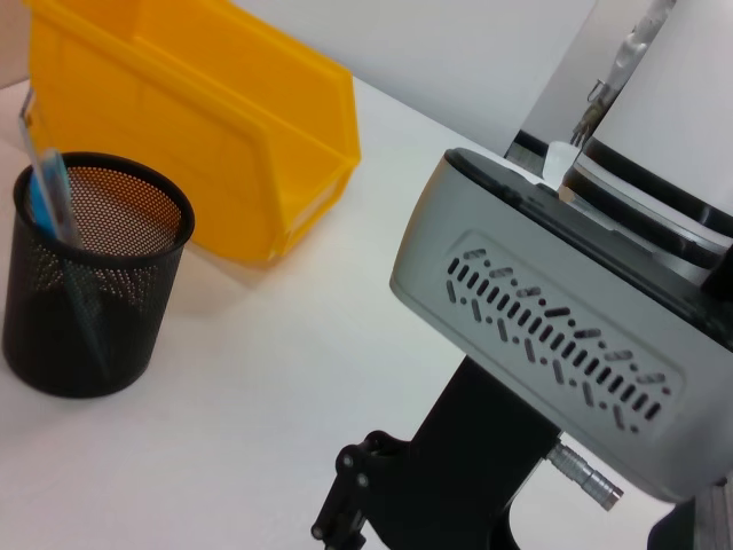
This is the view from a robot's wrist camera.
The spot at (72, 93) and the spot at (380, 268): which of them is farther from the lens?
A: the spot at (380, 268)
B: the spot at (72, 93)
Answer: A
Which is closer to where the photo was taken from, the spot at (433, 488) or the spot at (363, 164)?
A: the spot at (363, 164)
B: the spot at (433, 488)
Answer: B
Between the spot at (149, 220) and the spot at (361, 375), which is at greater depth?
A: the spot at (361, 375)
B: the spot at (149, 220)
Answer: A
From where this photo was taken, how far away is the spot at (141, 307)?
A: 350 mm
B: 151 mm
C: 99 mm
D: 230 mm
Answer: A
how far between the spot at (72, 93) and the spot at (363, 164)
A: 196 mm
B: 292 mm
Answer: B
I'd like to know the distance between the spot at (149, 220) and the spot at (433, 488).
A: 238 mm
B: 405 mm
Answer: A
